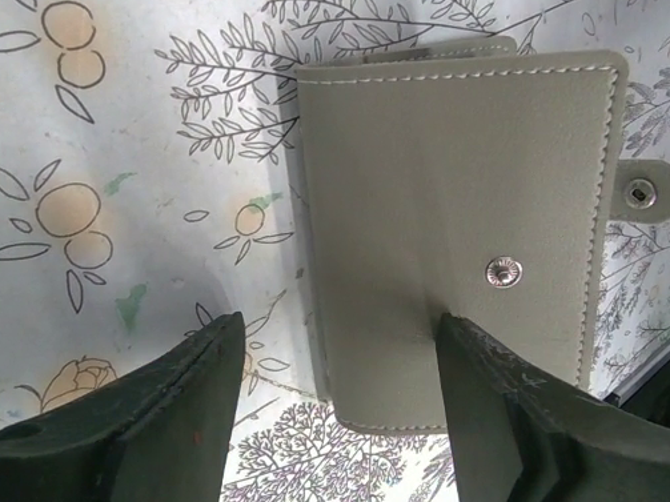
Relative to the hand, does the card holder at (461, 132) fall on the left or right? Format: JSON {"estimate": "right"}
how far do I still have to push forward to be even with the card holder at (461, 132)
I need it in cm. Format: JSON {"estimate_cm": 2.7}
